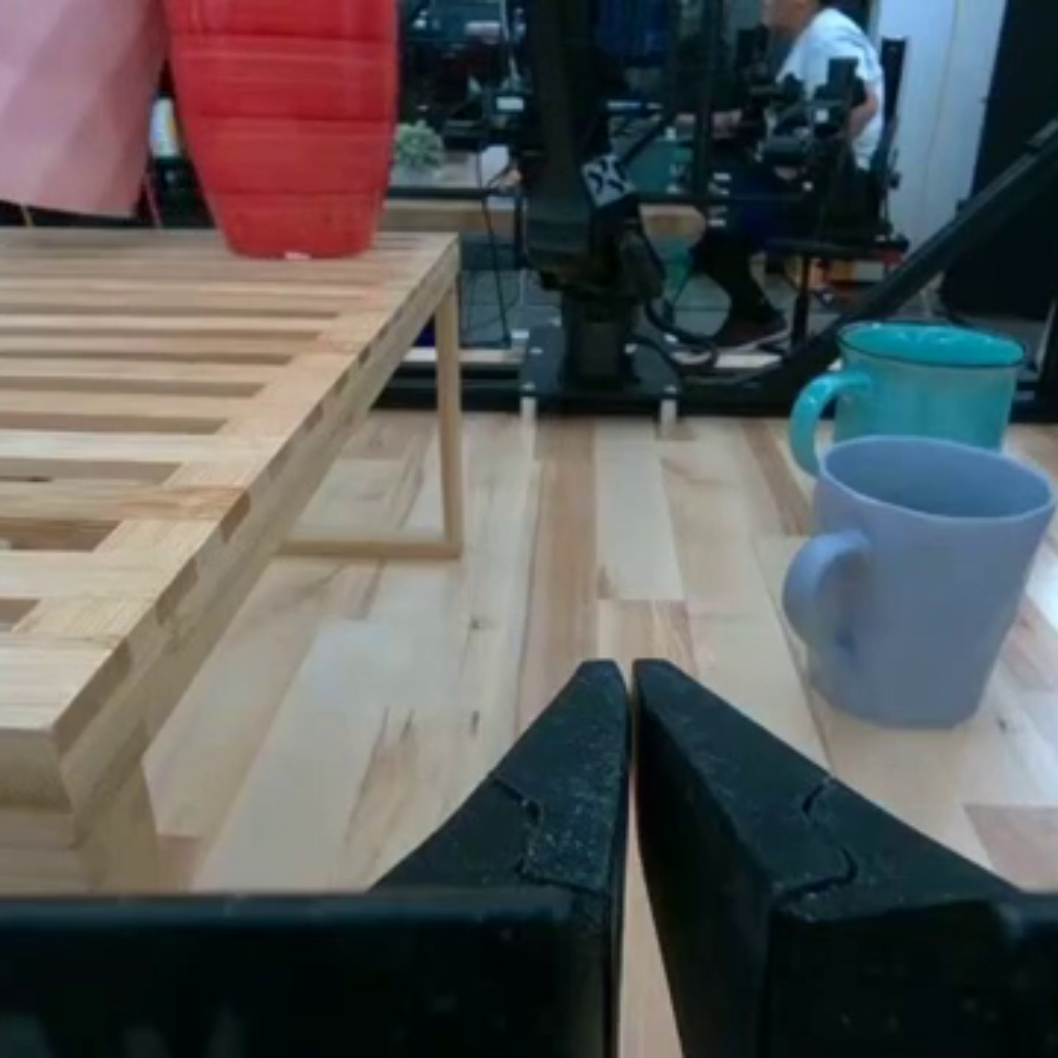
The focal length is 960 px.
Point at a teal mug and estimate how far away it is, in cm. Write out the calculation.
Position in the image: (924, 383)
Opposite edges: (794, 405), (1018, 373)
Span in pixels = √((1018 − 794)² + (405 − 373)²) = 226 px
True span ≈ 12.9 cm
Depth = focal length × true span / span in pixels = 960 × 12.9 / 226 = 54.8 cm
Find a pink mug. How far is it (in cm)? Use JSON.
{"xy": [48, 63], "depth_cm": 40.0}
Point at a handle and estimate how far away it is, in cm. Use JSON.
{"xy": [844, 383], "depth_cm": 58.2}
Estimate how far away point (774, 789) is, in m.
0.07
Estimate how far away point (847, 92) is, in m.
2.51
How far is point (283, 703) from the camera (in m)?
0.42
